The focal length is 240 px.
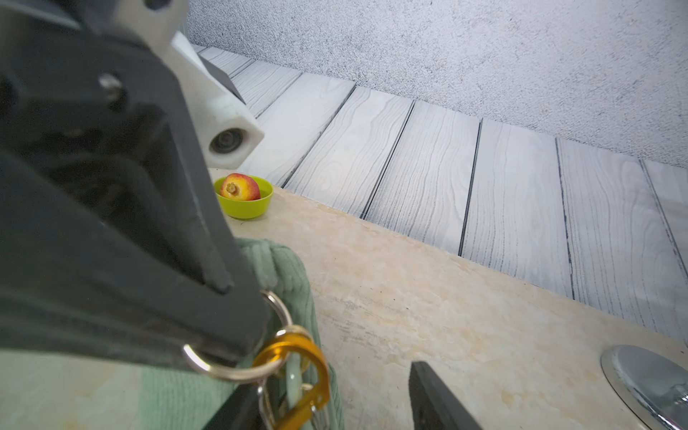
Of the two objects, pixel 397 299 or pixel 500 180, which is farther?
pixel 500 180

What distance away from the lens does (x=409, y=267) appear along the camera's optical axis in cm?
43.4

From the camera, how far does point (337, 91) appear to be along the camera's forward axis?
483 mm

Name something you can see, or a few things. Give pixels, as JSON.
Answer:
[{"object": "decoration", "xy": [294, 358]}, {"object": "ring", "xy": [224, 368]}]

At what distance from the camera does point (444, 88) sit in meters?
0.426

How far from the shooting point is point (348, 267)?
15.78 inches

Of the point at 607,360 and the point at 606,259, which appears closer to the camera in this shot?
the point at 607,360

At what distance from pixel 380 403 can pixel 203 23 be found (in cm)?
71.6

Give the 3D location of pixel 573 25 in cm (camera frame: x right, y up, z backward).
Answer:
(33.2, 26.7, -34.3)

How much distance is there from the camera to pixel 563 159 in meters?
0.408

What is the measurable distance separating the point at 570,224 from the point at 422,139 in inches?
11.83

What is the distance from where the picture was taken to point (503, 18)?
1.191ft

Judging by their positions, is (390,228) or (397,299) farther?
(390,228)

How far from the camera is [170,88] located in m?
0.064

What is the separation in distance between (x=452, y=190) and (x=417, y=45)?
0.813ft

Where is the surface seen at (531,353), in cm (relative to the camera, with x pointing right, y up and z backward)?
(26.8, -16.5, -33.7)

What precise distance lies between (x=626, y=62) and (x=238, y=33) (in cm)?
65.9

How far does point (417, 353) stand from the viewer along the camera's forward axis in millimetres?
302
